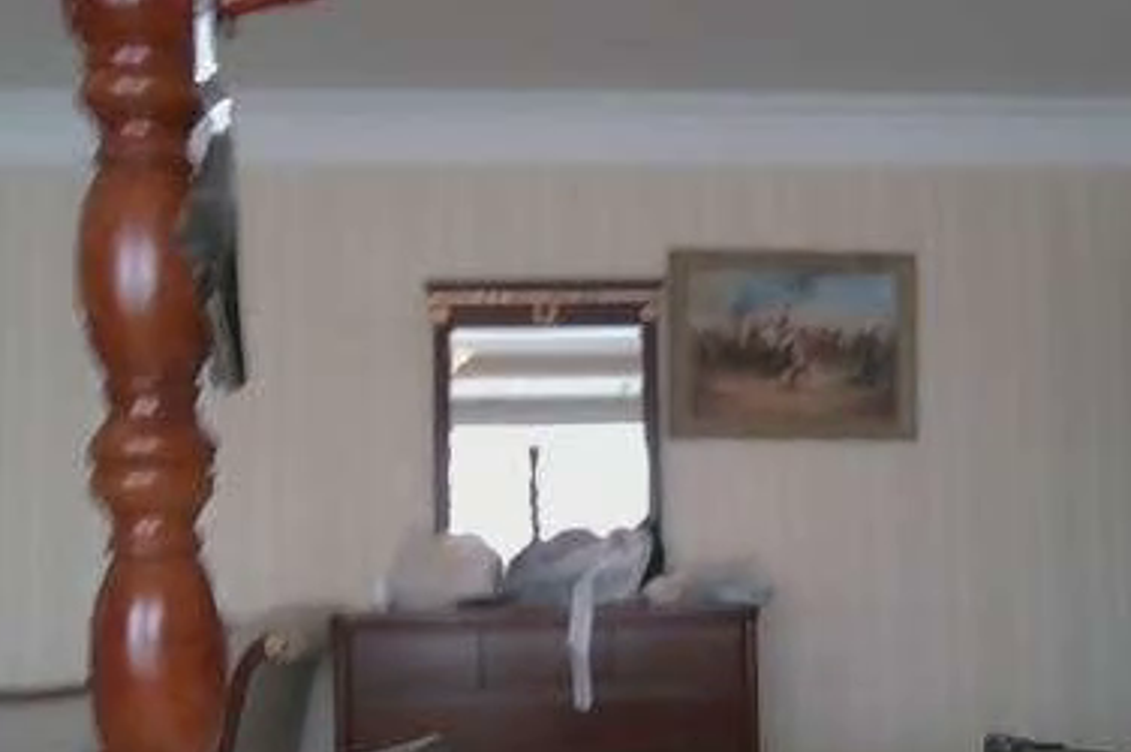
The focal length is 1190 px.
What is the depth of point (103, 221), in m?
0.679
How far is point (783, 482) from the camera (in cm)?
382.8
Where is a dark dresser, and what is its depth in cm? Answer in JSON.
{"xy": [479, 675], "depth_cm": 323.4}
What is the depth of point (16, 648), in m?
3.632
